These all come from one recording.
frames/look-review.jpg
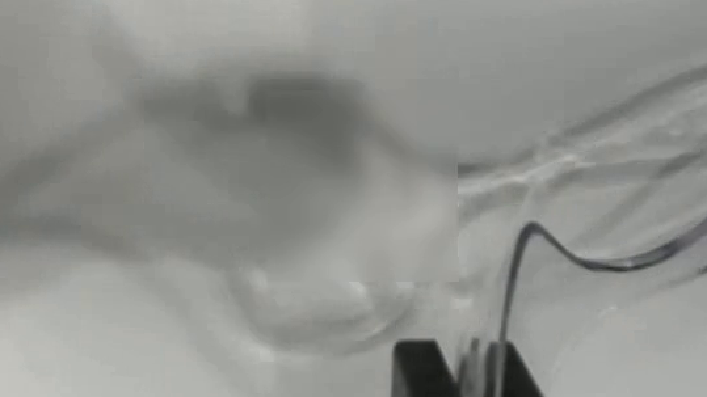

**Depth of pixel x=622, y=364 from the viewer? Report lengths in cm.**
26.9 centimetres

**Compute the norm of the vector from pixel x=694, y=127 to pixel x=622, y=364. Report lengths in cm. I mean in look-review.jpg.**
6.6 centimetres

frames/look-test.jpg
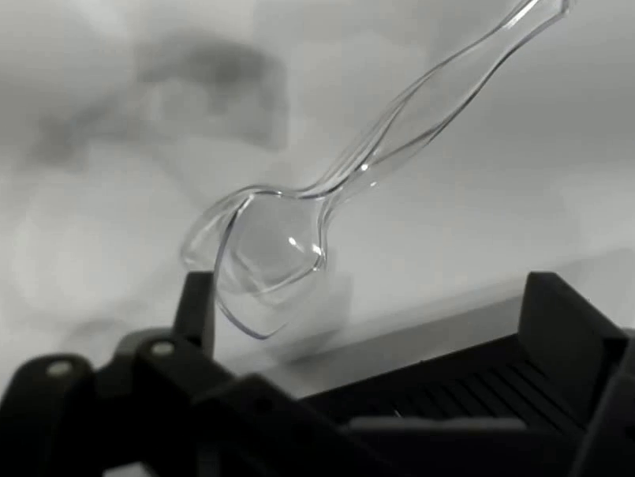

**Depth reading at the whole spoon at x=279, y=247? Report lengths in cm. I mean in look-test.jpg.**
28.7 centimetres

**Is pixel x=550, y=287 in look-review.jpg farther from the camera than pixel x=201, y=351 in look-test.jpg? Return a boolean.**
true

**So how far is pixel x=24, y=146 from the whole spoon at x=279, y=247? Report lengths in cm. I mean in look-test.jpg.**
12.5 centimetres

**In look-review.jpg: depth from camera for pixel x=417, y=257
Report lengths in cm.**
24.9 centimetres

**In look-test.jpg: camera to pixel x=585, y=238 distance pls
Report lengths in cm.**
34.9 centimetres

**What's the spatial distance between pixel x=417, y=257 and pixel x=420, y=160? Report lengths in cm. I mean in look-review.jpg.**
2.5 centimetres

